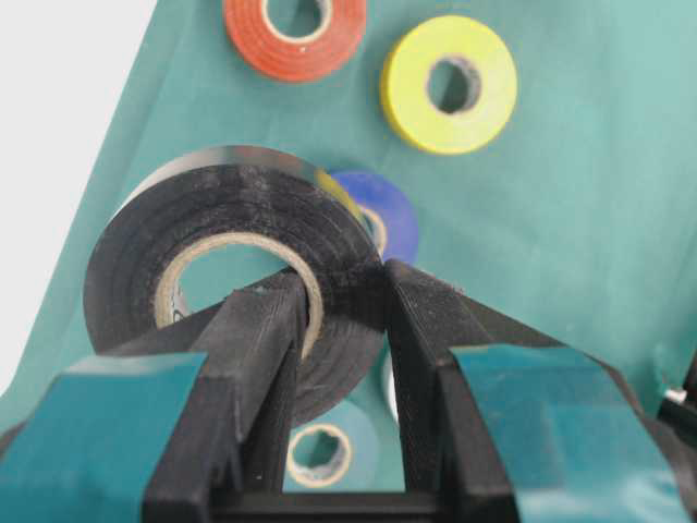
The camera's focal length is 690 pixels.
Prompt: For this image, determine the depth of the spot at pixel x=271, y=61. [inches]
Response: 14.4in

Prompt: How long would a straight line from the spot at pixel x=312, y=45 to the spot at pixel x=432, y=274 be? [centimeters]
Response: 15.1cm

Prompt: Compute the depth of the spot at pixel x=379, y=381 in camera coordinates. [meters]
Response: 0.422m

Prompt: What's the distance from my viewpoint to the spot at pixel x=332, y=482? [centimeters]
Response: 40.8cm

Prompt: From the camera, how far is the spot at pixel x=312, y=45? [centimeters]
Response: 36.8cm

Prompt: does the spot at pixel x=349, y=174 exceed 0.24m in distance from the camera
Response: yes

